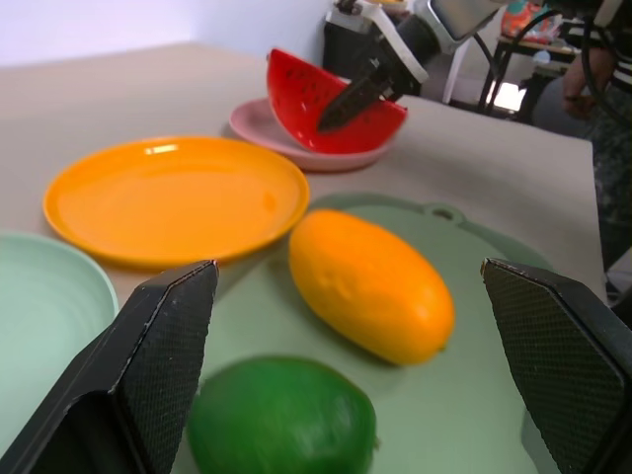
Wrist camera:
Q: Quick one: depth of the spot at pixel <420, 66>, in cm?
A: 34.8 cm
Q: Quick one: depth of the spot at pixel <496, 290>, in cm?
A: 9.4 cm
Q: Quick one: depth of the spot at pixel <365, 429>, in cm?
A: 13.7 cm
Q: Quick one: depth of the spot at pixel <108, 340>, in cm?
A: 6.3 cm
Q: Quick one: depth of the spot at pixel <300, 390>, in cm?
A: 13.7 cm
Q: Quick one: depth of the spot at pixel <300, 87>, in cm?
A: 39.7 cm
